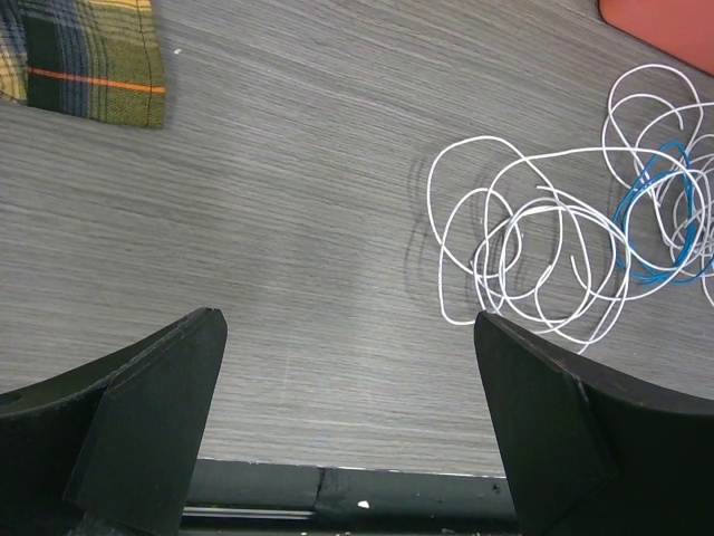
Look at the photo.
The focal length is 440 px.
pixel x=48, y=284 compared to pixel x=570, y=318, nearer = Pixel x=48, y=284.
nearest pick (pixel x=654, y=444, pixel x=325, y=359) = Pixel x=654, y=444.
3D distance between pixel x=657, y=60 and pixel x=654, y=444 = 36.4 cm.
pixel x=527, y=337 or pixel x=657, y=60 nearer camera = Pixel x=527, y=337.
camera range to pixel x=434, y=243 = 28.0 cm.
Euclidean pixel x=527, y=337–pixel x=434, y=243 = 17.0 cm.
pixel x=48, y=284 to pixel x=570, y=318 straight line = 32.5 cm.
